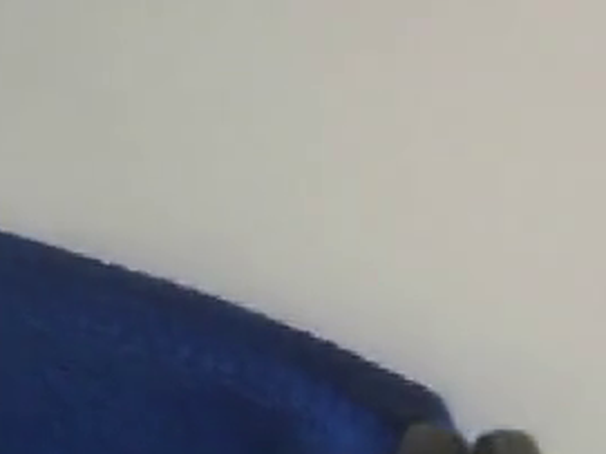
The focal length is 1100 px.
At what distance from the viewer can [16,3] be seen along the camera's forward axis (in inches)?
9.23

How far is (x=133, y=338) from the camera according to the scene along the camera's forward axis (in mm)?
209

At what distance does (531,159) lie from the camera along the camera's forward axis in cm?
20.8

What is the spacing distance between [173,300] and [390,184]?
0.150 ft

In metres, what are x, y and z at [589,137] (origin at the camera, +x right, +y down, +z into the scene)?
(0.055, -0.017, 0.207)

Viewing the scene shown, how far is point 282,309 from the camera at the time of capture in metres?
0.208

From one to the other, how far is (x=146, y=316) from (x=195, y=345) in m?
0.011

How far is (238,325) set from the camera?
207mm

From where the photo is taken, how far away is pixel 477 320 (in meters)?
0.202

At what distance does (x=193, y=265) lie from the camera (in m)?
0.214

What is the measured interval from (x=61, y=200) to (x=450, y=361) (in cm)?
8.1

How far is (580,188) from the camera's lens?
0.672ft

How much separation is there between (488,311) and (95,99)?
88mm

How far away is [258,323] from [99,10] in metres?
0.073

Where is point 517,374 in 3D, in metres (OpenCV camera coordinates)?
(0.039, 0.027, 0.198)

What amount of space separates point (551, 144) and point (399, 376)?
53mm

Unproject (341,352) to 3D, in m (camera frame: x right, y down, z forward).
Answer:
(0.007, 0.023, 0.204)

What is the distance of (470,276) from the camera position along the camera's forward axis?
204mm
